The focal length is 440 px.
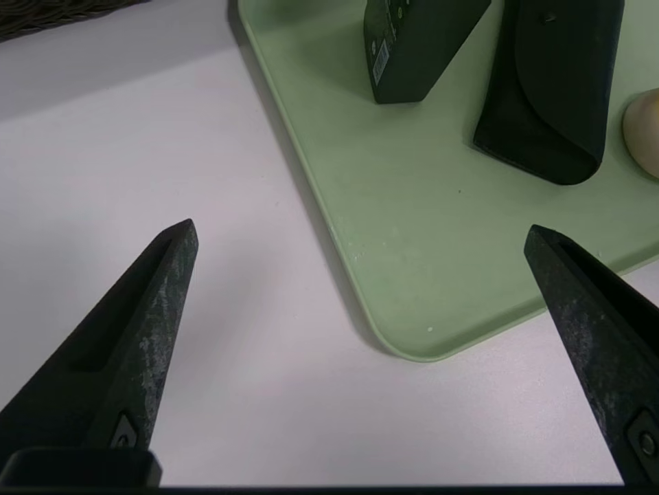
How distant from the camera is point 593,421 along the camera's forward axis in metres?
0.27

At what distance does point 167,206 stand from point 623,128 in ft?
0.98

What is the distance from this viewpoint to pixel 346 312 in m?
0.26

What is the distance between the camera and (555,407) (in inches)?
10.39

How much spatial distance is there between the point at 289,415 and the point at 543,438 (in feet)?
0.49

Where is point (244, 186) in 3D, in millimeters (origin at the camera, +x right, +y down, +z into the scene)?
(-51, -36, 266)

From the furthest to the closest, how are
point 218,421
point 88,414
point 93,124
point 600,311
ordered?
point 93,124 > point 218,421 > point 600,311 > point 88,414

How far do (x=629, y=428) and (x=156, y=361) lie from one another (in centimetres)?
9.2

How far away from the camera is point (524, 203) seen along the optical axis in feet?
0.93

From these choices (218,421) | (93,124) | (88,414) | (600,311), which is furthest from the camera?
(93,124)

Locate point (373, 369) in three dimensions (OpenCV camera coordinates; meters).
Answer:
(0.025, 0.071, 0.256)

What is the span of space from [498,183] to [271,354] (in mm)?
176

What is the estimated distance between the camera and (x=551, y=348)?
27.0 centimetres

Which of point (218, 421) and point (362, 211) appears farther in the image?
point (362, 211)

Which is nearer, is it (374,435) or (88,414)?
(88,414)

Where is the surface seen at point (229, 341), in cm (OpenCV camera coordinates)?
(-5.7, 5.3, 25.0)

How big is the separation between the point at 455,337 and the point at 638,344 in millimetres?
189

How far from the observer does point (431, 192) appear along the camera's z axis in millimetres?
276

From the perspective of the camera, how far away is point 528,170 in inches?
11.13

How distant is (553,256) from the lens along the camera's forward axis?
10.5cm

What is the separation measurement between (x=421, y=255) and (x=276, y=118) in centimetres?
12.3

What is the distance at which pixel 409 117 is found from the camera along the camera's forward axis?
0.930 feet

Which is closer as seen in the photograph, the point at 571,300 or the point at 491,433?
the point at 571,300
